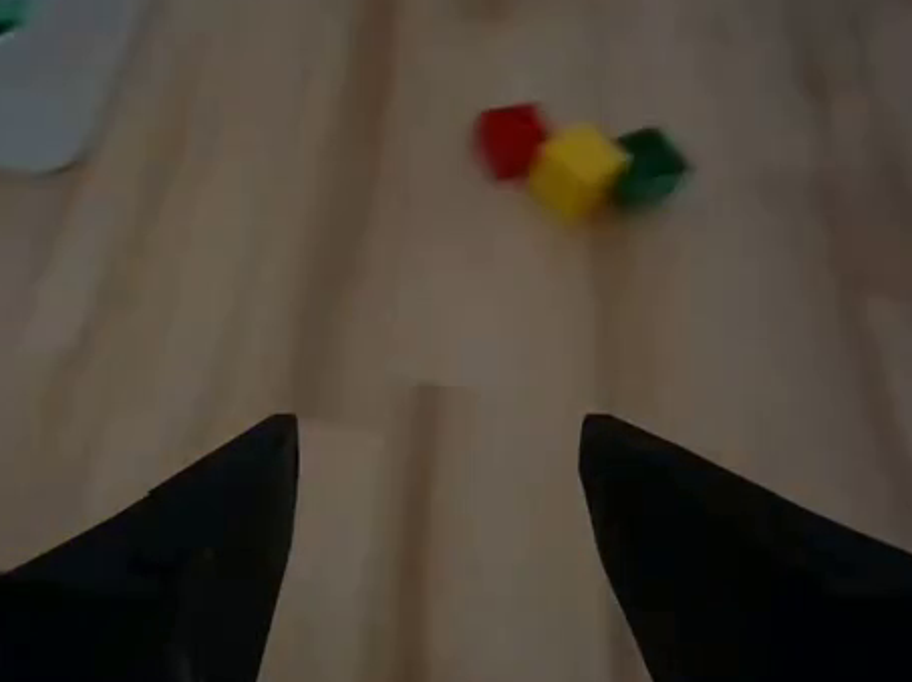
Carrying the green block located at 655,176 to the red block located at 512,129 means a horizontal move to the left in the frame.
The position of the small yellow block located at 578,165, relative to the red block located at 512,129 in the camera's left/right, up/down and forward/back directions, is 1 inch right, 1 inch down and 1 inch back.
